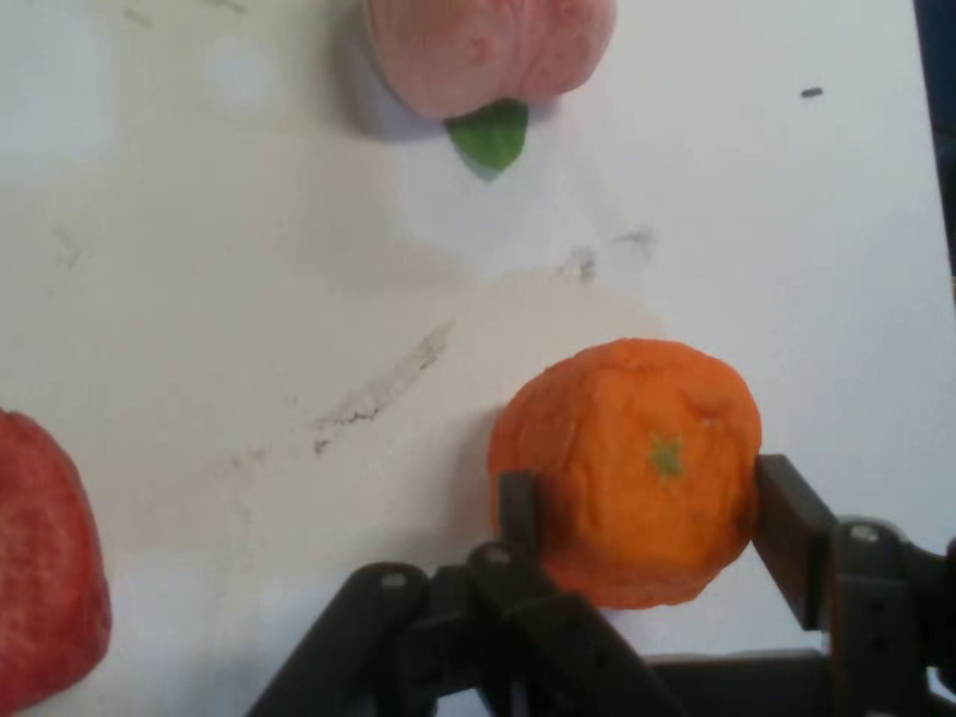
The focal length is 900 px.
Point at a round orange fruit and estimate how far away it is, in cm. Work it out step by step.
Location: (635, 433)
Endpoints: (625, 339), (625, 607)
Size in the image = 607 − 339 = 268 px
Real size ≈ 5.5 cm
Distance from the camera = focal length × real size ÷ size in the image = 900 × 5.5 ÷ 268 = 18.5 cm
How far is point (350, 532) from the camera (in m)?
0.237
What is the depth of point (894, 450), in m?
0.279
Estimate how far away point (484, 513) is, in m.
0.246
